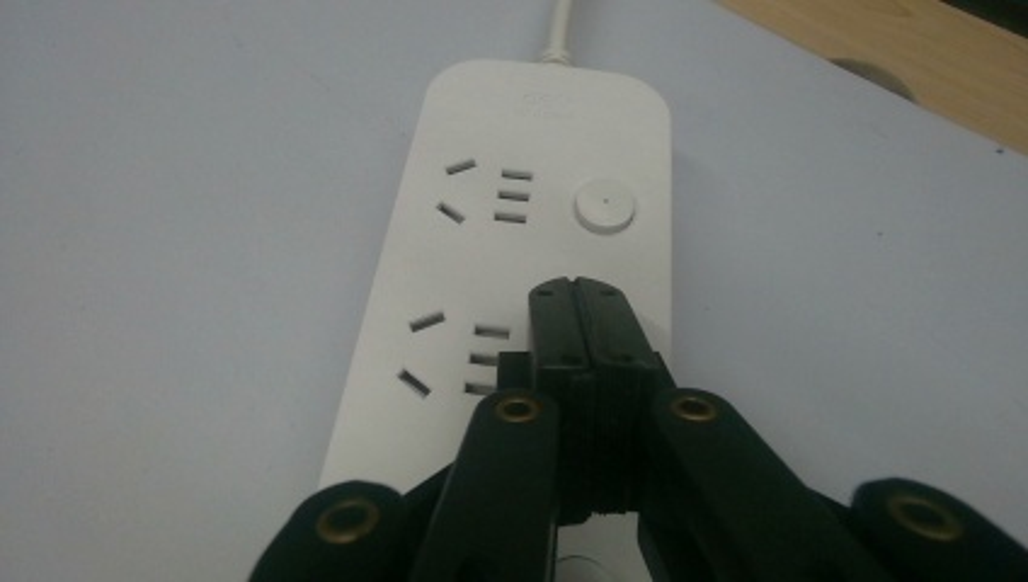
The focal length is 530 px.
Q1. What gripper opening do I need for the round button at (x=604, y=200)? I need it in millimeters. Format: JSON
A1. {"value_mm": 14}

Q2. Distance of the power strip at (x=534, y=200) relative to the round button at (x=604, y=200)? I need it in millimeters. Format: JSON
A2. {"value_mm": 17}

Q3. Estimate the distance from the camera to the power strip at (x=534, y=200). I need it in millimeters. Format: JSON
A3. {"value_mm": 128}

